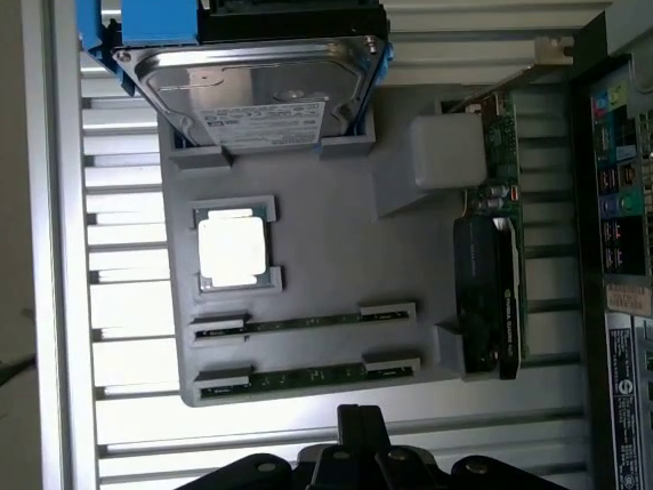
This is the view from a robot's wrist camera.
Is it the expansion card at (x=490, y=271) or the grey fixture tray at (x=336, y=232) that's farther from the camera?
the grey fixture tray

I need the actual distance from the grey fixture tray at (x=336, y=232) to the expansion card at (x=490, y=271), not the on-screen one. In centimetres, please.
about 10.6 centimetres

dist the silver hard drive at (x=256, y=82) to the square processor at (x=233, y=251)? In centimetres, please.
about 13.1 centimetres

Which one's further back, the point at (x=314, y=86) or the point at (x=58, y=415)?
the point at (x=58, y=415)

For this photo, is the square processor at (x=233, y=251) or the silver hard drive at (x=256, y=82) closer to the camera?
the silver hard drive

